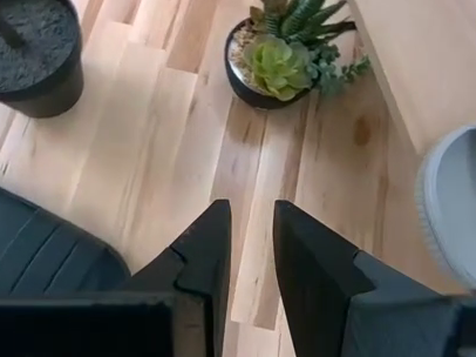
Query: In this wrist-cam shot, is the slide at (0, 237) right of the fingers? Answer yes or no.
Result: no
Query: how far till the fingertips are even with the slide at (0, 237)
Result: approximately 18.5 centimeters
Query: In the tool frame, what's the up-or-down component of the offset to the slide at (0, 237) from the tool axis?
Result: down by 12.4 centimeters
